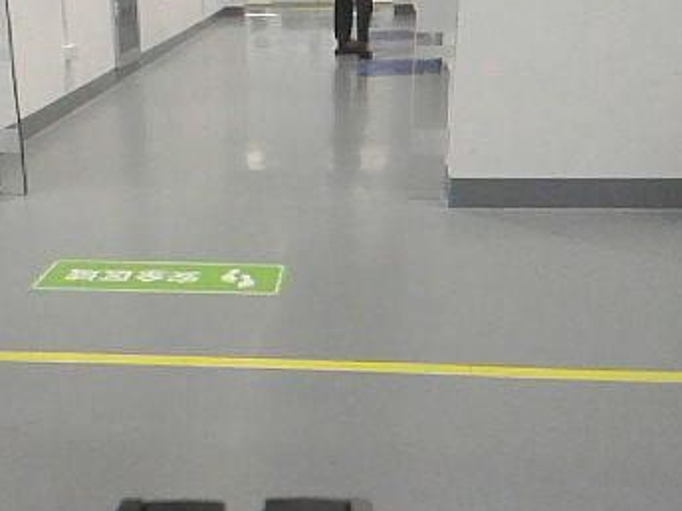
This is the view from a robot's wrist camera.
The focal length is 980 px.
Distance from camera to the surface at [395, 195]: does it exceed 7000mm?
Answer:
no
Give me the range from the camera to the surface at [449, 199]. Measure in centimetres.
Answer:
approximately 359.4cm
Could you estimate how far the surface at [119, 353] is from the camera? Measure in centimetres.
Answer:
approximately 233.9cm
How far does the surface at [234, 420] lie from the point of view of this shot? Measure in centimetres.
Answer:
approximately 203.0cm
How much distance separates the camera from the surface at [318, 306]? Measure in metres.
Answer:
approximately 2.648m
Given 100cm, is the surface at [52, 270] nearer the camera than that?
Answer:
no
